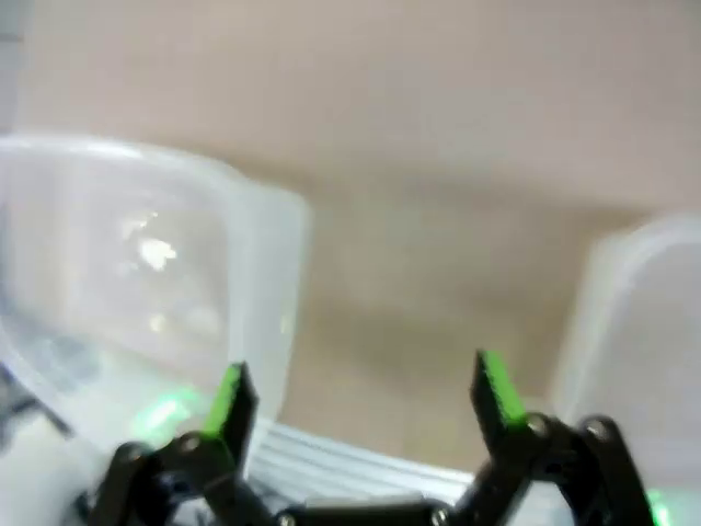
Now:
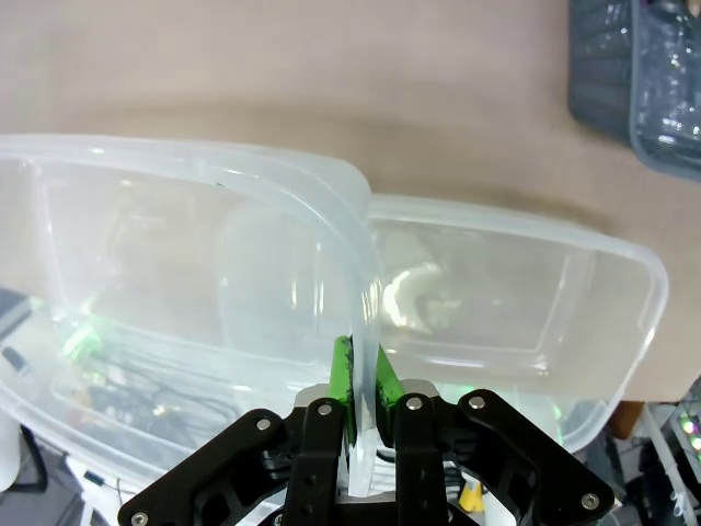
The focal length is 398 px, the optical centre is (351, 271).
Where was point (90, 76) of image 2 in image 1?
[269, 27]
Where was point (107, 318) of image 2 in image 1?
hidden
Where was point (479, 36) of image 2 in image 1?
out of view
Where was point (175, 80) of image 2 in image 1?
[429, 41]
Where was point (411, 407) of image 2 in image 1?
on the gripper
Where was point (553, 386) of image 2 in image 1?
out of view
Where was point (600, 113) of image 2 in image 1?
out of view
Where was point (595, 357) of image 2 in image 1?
out of view
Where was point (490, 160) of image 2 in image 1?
out of view
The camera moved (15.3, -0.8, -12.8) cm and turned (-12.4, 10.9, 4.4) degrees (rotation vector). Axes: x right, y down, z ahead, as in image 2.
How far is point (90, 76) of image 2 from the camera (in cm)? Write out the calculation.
Match in image 1: (269, 27)
Lens distortion: too large to triangulate
Depth by eye ~ 30.4 cm
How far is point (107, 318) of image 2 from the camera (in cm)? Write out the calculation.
Match in image 1: hidden, so can't triangulate
Depth by eye ~ 42.7 cm
